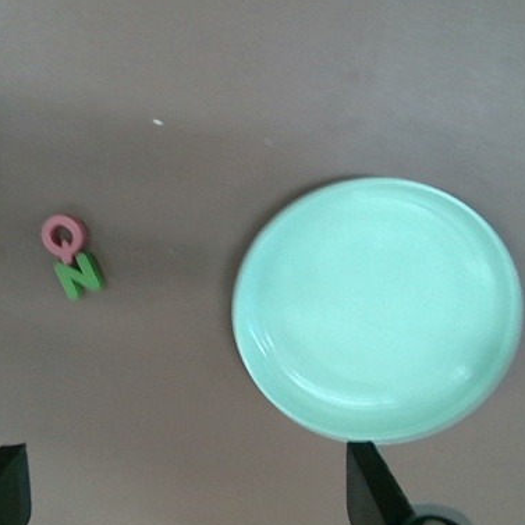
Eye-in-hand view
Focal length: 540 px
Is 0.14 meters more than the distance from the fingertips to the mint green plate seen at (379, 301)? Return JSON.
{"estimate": false}
